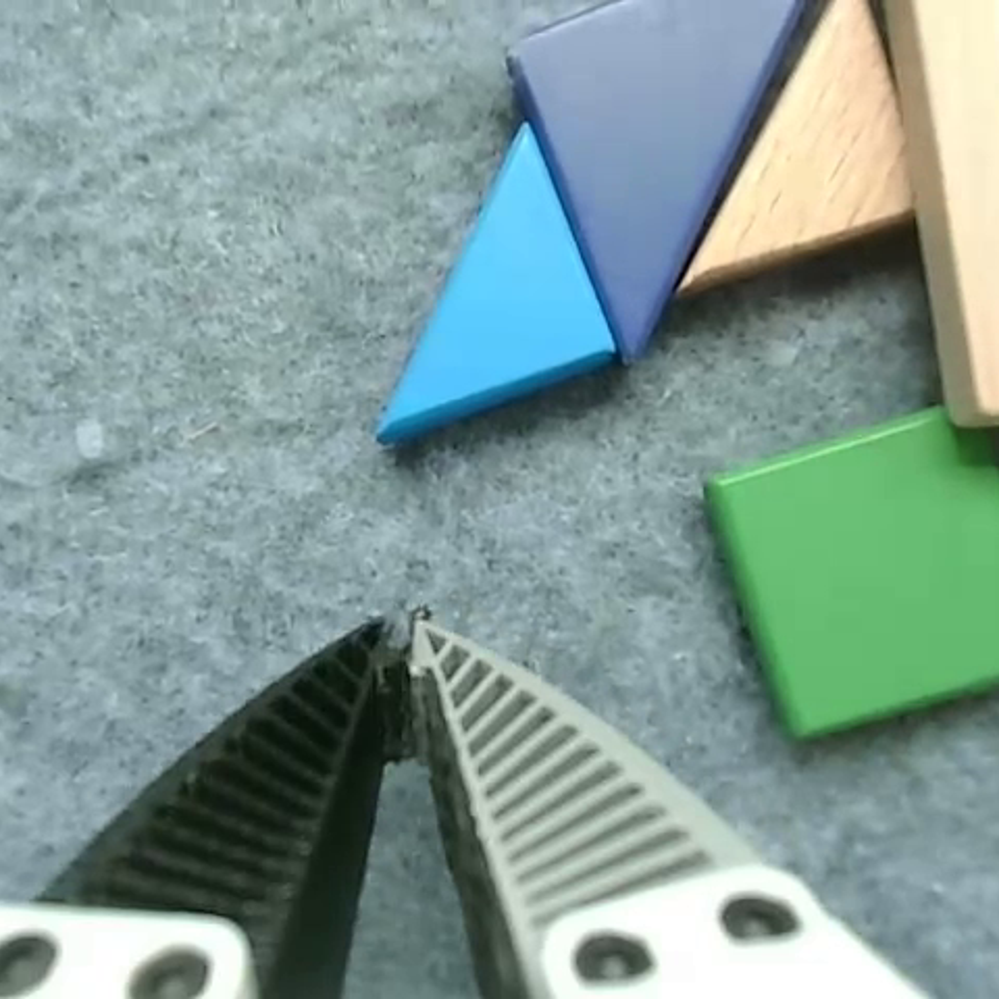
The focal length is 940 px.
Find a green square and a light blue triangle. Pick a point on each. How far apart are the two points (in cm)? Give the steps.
Green square: pixel (879, 569), depth ≈ 11.8 cm
Light blue triangle: pixel (513, 315), depth ≈ 12.6 cm
Difference across the image ≈ 5.6 cm
Depth difference = 12.6 - 11.8 = 0.8 cm
Total distance = sqrt(difference across the image^2 + depth difference^2) = sqrt(5.6^2 + 0.8^2) = 5.7 cm
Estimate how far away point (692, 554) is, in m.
0.130
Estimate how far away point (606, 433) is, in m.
0.133
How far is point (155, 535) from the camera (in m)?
0.138
